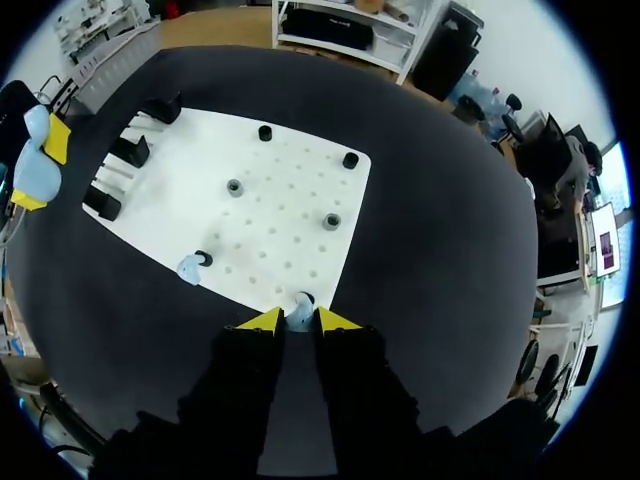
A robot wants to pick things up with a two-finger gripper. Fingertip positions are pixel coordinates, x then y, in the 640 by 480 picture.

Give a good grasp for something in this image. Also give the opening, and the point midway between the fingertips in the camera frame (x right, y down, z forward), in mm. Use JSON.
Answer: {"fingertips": [[175, 259], [230, 281]], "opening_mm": 49, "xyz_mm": [-77, 27, 139]}

